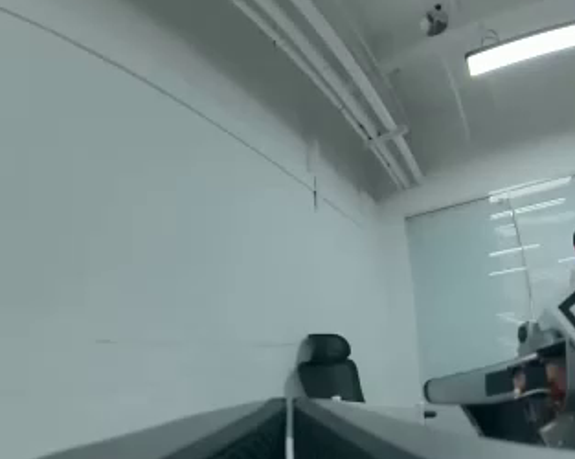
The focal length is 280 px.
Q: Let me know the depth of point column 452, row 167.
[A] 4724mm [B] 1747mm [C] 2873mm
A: [C] 2873mm
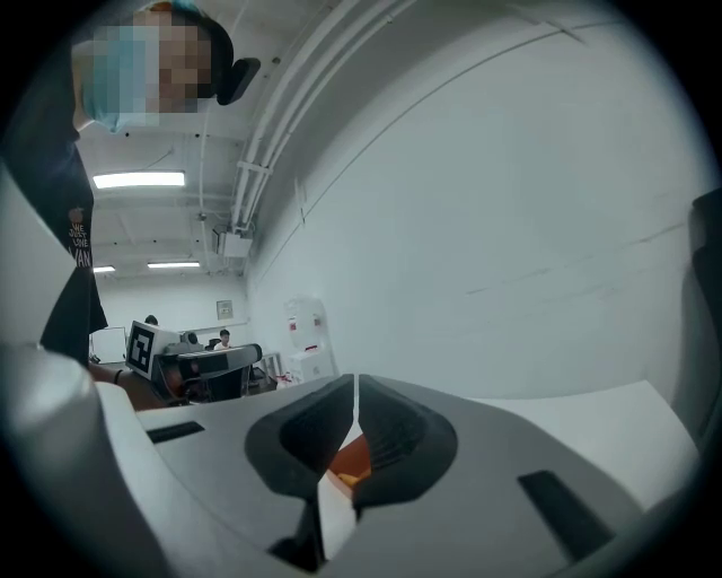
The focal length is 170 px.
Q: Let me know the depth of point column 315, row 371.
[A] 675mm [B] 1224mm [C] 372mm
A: [B] 1224mm
